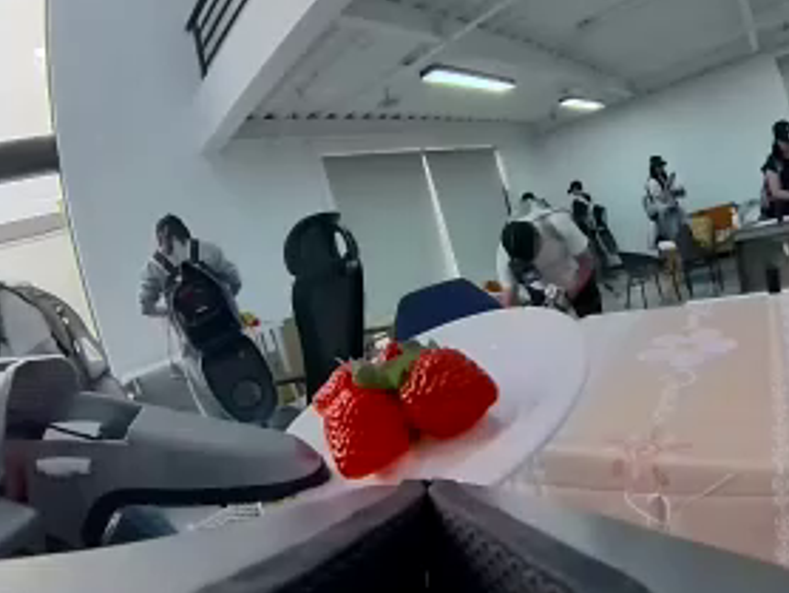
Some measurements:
How far off is the strawberry seen at 449,392 from whoever took this picture?
15.0 centimetres
the strawberry seen at 449,392 how wide
3.4 centimetres
